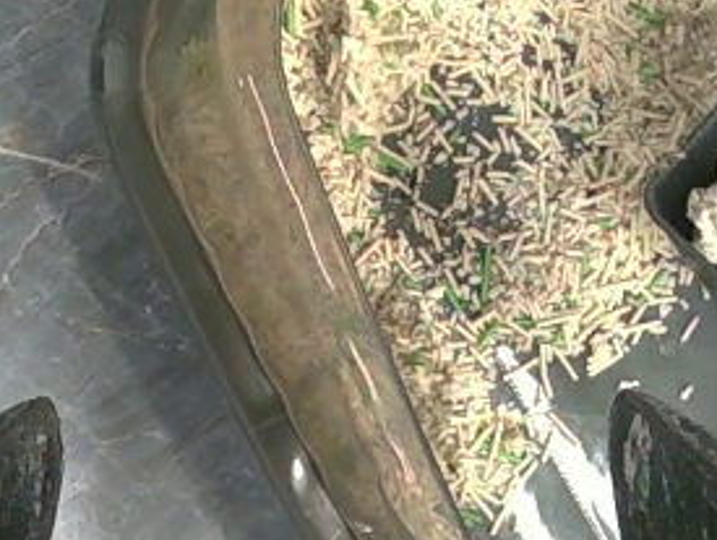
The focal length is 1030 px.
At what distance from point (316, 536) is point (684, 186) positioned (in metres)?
0.11

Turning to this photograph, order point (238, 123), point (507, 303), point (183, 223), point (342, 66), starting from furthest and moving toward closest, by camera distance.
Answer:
point (507, 303)
point (342, 66)
point (183, 223)
point (238, 123)

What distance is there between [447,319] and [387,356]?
96 millimetres

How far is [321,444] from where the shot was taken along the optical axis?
0.731 ft

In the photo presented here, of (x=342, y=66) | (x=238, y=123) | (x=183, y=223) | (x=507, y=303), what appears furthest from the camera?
(x=507, y=303)

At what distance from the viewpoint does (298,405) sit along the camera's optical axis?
223mm

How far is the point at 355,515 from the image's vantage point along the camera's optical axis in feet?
0.74

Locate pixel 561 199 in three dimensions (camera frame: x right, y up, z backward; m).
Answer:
(0.063, 0.022, -0.318)

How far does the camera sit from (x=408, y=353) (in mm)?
306

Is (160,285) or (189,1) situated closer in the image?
(189,1)

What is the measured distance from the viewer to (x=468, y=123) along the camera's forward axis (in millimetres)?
316

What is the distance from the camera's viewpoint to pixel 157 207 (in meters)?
0.23

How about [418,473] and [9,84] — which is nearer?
[418,473]

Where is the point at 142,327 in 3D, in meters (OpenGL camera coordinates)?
(-0.064, -0.017, -0.299)

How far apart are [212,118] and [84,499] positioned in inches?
5.47

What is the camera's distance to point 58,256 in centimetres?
29.6

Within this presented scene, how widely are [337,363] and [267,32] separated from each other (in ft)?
0.23

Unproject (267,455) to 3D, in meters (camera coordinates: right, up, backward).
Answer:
(-0.021, -0.043, -0.235)

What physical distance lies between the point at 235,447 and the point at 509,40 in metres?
0.15

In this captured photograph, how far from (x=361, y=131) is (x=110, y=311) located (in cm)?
9.0

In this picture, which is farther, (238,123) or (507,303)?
(507,303)

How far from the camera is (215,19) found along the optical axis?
20.1 cm

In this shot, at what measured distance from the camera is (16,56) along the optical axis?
0.30 m
